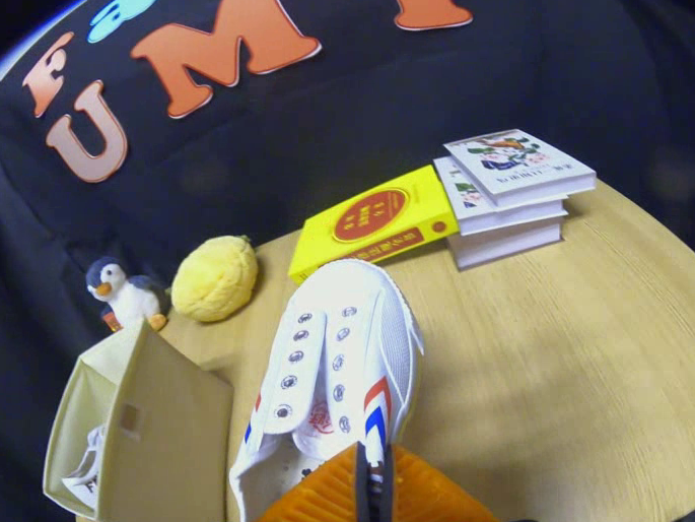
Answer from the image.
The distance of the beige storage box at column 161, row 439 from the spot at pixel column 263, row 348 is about 21.5 centimeters.
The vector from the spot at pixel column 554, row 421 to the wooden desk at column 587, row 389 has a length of 4.8 centimeters.
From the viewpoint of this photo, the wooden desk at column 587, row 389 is 21.6 centimeters away.
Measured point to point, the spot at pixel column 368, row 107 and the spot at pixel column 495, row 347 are 54.9 centimeters apart.
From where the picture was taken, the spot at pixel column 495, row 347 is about 29.8 centimeters away.
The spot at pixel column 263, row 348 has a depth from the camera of 43.8 centimeters.
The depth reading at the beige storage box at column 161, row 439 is 24.0 centimeters.
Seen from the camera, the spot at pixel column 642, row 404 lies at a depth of 17.4 centimeters.
